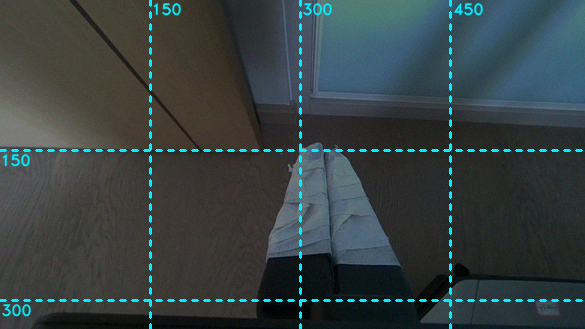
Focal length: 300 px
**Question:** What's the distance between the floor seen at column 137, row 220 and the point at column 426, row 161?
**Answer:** About 74.5 cm.

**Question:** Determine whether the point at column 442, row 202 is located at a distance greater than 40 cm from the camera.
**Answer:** Yes.

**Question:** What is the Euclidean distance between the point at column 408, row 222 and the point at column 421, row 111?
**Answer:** About 29.6 cm.

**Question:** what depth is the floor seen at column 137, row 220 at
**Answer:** About 72.5 cm.

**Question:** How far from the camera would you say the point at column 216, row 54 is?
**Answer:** About 41.4 cm.

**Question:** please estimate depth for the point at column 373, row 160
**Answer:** About 78.2 cm.

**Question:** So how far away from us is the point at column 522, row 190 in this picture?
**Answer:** About 75.1 cm.

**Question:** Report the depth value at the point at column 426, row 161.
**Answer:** About 78.0 cm.

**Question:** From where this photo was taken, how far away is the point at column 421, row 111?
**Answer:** About 78.6 cm.

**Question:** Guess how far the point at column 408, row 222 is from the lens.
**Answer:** About 72.8 cm.

